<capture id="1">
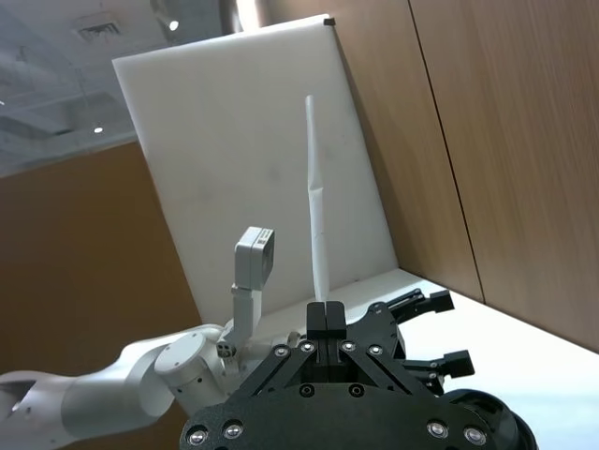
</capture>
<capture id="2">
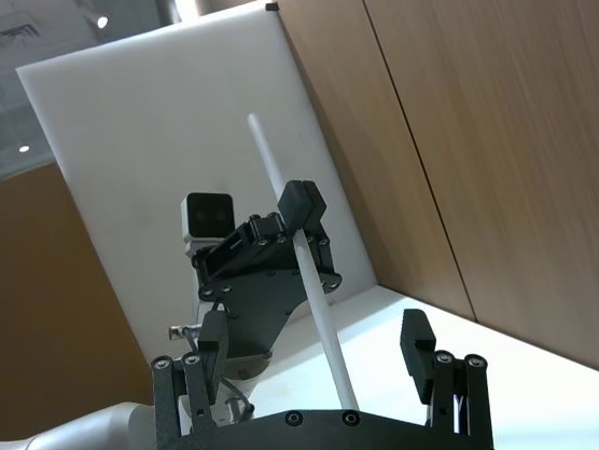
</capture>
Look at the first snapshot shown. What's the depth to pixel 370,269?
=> ~101.0 centimeters
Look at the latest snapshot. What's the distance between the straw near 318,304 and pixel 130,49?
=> ~81.5 centimeters
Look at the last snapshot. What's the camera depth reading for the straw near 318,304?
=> ~19.9 centimeters
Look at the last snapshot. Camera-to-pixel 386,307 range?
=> ~85.2 centimeters
